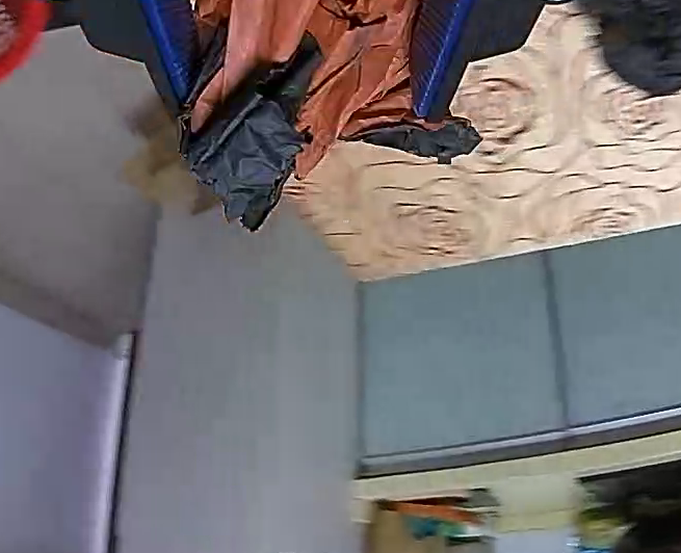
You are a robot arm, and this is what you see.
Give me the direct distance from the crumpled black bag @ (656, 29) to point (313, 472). roughly 90.6 cm
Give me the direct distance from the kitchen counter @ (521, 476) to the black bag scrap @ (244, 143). roughly 99.9 cm
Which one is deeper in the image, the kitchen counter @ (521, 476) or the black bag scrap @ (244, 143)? the kitchen counter
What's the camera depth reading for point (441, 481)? roughly 105.3 cm
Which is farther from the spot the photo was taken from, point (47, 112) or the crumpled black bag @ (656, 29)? point (47, 112)
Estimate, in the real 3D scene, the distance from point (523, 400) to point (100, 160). roughly 112.6 cm
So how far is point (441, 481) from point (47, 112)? roughly 114.9 cm
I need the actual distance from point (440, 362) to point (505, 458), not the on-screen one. roughly 22.0 cm
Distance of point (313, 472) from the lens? roughly 101.8 cm
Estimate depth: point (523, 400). roughly 103.6 cm
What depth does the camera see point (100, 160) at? roughly 149.4 cm
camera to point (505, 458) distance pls roughly 101.1 cm
